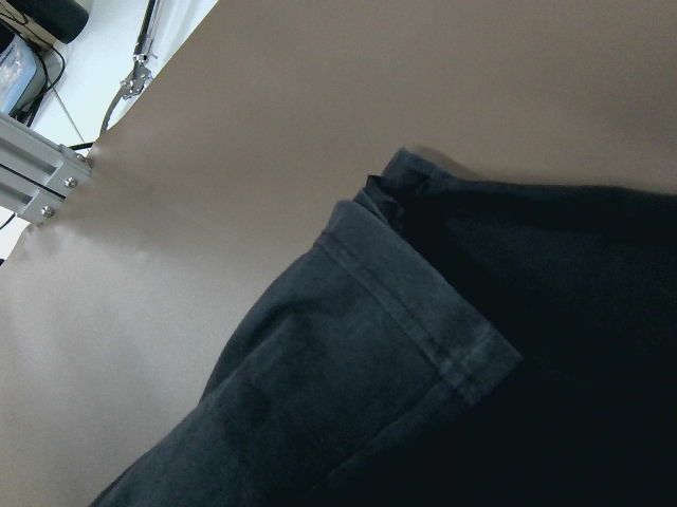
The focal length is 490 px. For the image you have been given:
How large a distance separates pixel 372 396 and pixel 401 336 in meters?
0.026

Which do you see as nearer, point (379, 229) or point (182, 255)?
point (379, 229)

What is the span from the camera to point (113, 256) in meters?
0.360

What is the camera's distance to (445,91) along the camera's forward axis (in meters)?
0.257

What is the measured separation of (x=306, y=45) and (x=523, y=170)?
0.195 m

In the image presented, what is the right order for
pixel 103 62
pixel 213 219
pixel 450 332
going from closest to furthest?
pixel 450 332, pixel 213 219, pixel 103 62

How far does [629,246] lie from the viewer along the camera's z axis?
0.577 ft

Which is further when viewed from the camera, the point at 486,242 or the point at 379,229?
the point at 379,229

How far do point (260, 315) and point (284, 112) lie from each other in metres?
0.151

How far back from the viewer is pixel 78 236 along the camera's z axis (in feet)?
1.293

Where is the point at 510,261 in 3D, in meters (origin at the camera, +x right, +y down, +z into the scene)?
(0.068, 0.004, 0.196)

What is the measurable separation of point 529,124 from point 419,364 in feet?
0.398

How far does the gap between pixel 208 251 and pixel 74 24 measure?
2.363 ft

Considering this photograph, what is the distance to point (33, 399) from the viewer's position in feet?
1.150

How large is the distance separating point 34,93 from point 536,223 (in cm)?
83.0

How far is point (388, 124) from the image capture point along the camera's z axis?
27.0 centimetres

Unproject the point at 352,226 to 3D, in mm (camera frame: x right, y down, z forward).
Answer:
(6, -12, 236)

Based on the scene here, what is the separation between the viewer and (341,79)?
307 mm

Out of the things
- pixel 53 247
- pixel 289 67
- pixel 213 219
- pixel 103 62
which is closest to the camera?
pixel 213 219

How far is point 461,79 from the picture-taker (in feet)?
0.835

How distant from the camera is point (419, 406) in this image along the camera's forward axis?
0.186 meters

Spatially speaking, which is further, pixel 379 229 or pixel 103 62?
pixel 103 62

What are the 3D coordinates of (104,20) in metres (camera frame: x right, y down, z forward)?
(-0.376, -0.370, 0.778)
